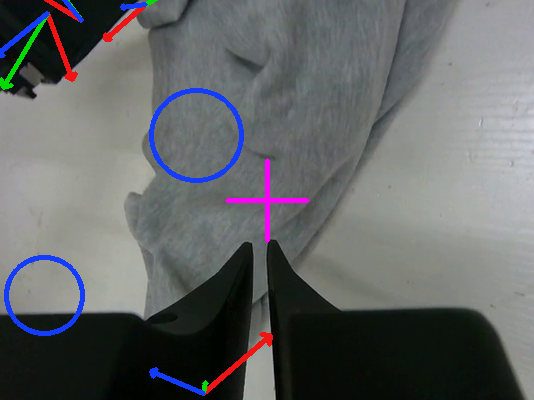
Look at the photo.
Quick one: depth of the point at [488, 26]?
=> about 15.4 centimetres
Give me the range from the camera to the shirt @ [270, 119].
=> about 17.4 centimetres
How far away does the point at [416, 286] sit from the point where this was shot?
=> about 16.9 centimetres
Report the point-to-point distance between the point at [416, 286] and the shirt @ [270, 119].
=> about 10.7 centimetres
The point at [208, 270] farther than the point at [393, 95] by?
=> about 3.9 centimetres
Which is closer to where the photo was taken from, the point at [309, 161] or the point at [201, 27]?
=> the point at [309, 161]
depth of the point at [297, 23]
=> about 16.2 centimetres
